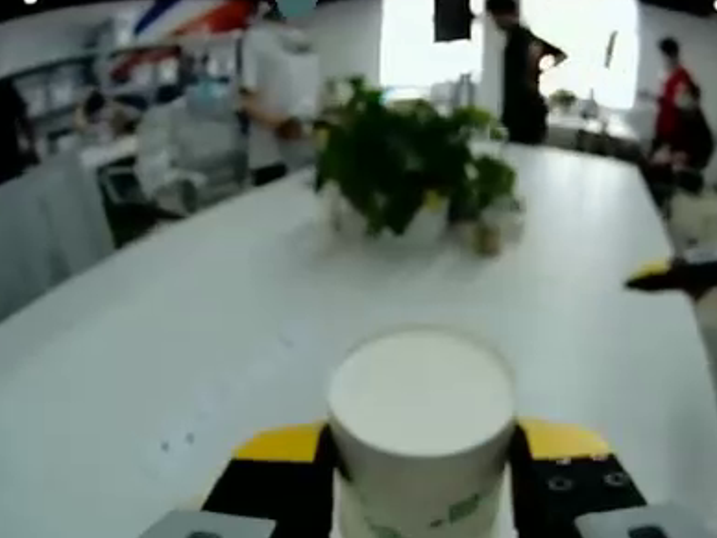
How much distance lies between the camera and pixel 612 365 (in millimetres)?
444

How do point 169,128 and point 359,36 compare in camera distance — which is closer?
point 169,128

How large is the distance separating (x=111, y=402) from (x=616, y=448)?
618 mm

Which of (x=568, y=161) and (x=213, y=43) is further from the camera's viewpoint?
(x=213, y=43)

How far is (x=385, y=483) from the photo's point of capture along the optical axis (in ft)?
0.292

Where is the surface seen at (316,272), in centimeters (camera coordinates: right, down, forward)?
(-7.5, 0.7, 71.3)

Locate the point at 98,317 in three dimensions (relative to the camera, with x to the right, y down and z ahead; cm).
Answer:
(-47.8, 8.9, 60.3)

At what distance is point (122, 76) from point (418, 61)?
3965 millimetres

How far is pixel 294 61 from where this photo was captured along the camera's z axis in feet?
4.195

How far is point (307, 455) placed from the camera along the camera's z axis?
0.305ft

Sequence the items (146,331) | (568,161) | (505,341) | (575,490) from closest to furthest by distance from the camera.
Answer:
(575,490) → (505,341) → (146,331) → (568,161)

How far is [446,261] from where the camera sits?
72.9 centimetres

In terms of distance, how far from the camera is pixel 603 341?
48.9cm

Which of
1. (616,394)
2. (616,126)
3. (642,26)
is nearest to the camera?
(616,394)

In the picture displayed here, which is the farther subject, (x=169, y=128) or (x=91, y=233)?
(x=169, y=128)

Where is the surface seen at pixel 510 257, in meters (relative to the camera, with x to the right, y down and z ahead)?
(0.296, -0.021, 0.729)

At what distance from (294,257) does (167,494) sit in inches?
20.34

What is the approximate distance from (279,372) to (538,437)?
44.0cm

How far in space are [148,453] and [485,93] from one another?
17.767ft

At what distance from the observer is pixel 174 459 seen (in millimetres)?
364

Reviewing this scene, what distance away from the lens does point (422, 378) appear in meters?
0.101

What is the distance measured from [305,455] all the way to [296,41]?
1509mm

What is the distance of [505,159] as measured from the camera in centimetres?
145.8
